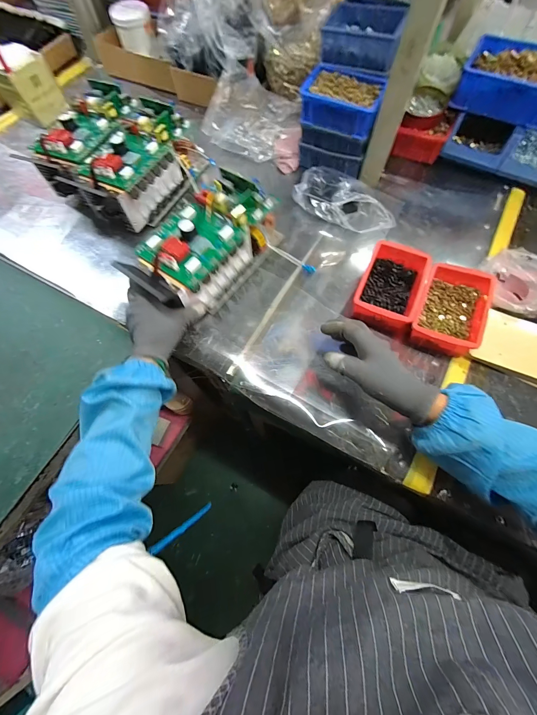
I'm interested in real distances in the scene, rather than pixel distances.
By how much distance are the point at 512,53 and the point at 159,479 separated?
1.387 m

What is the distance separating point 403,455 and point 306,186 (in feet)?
1.768

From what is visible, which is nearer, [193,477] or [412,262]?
[412,262]

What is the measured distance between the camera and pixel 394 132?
0.555 m

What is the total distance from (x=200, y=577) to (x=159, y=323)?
0.986 metres

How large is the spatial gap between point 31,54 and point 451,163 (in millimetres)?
1008

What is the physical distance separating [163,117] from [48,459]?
0.642 m

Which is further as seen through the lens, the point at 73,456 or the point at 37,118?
the point at 37,118

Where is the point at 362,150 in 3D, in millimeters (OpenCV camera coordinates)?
(188, -417, 585)

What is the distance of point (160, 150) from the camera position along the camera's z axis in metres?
0.564

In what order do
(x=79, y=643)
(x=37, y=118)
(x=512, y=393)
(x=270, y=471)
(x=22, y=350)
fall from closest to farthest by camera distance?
1. (x=79, y=643)
2. (x=512, y=393)
3. (x=22, y=350)
4. (x=37, y=118)
5. (x=270, y=471)

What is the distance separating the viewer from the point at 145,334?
42.8 cm

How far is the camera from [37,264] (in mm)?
589

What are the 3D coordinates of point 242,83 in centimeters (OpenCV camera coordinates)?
(-6.0, -63.2, 67.1)

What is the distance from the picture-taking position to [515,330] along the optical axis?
47.5cm

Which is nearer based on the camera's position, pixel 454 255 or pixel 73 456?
pixel 73 456

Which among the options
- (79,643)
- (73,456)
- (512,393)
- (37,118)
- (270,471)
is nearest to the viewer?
(79,643)

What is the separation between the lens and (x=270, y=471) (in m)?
1.070

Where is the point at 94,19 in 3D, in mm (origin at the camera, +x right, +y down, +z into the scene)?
(-481, -937, 807)

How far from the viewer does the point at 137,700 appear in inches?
6.90

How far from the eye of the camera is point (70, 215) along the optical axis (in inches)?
25.21

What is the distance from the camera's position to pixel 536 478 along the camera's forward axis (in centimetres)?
29.5

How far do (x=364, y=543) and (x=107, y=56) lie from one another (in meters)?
1.344
